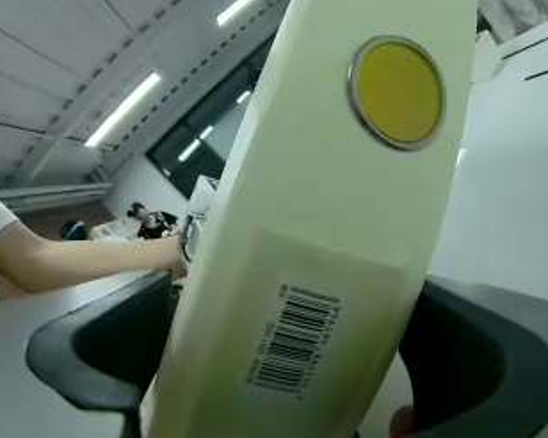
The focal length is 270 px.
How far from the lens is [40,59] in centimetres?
163.9

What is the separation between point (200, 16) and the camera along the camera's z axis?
277.4 cm

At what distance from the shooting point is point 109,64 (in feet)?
7.856

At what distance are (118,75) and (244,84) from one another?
2.661 m

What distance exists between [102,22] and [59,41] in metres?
0.443

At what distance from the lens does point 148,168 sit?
4.779 meters

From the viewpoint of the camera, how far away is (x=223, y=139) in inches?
189.48

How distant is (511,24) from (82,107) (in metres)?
4.470

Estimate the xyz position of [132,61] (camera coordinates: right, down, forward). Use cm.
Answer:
(-160.4, -164.0, 241.3)

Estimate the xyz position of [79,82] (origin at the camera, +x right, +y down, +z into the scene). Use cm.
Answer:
(-216.3, -133.9, 229.7)

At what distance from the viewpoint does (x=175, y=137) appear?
4.761 metres

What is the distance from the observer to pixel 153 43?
94.23 inches

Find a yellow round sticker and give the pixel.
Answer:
[397, 91]

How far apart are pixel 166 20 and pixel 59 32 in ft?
3.956

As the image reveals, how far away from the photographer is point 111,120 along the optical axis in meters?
2.766
